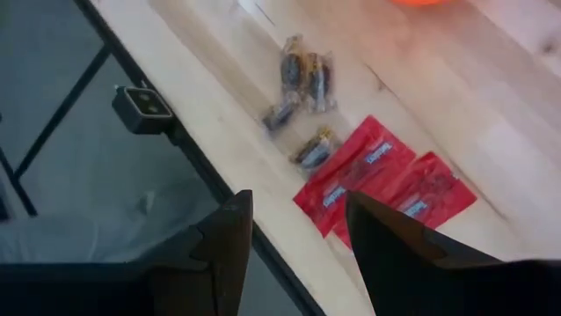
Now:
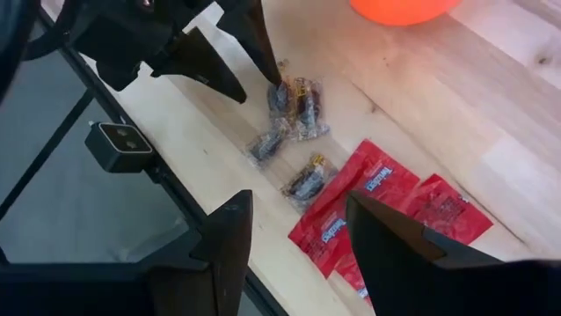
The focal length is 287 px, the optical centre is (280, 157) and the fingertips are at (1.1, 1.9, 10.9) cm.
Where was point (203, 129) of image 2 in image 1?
[219, 98]
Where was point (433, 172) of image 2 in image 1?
[430, 150]
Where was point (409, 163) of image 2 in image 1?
[408, 140]
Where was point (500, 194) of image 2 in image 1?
[489, 174]
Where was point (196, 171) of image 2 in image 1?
[212, 136]
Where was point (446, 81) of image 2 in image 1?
[451, 64]
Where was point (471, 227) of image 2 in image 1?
[458, 201]
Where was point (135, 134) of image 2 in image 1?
[156, 98]
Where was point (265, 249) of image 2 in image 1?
[271, 210]
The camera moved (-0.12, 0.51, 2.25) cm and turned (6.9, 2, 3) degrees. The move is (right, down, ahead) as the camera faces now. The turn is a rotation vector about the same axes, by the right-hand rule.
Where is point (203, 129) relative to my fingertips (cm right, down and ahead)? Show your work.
In image 1: (219, 98)
Lens distortion: small
Corrected for the turn = (219, 98) rotated by (-6.9, -2, -3) degrees = (207, 136)
Parallax in y = 136 − 129 = 7 px, too small to triangulate
Depth ≈ 29.6 cm
Right of the camera = (x − centre x) × depth / focal length = (203 − 280) × 29.6 / 287 = -7.9 cm
Down from the camera = (y − centre y) × depth / focal length = (129 − 157) × 29.6 / 287 = -2.9 cm
From the fingertips = (right, down, depth) − fingertips = (-7.9, -2.9, 29.6) − (1.1, 1.9, 10.9) = (-9.0, -4.8, 18.7) cm
Would the fingertips close on that exact spot? no
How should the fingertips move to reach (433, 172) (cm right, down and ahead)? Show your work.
In image 1: (430, 150)
Lens distortion: small
Corrected for the turn = (430, 150) rotated by (-6.9, -2, -3) degrees = (418, 177)
Parallax in x = 418 − 433 = -15 px
Pixels from centre = 418 − 280 = 138 px
Depth = (focal length × move right − pixels from centre × move ahead) / parallax = (287 × (-0.12) − 138 × 2.25) / (-15) = (-34.44 − 310.5) / (-15) = -344.94 / (-15) = 23.0 cm
Right of the camera ≈ 12.5 cm
Down from the camera ≈ 1.2 cm
From the fingertips = (right, down, depth) − fingertips = (12.5, 1.2, 23.0) − (1.1, 1.9, 10.9) = (11.4, -0.7, 12.1) cm
Would the fingertips close on that exact spot? no
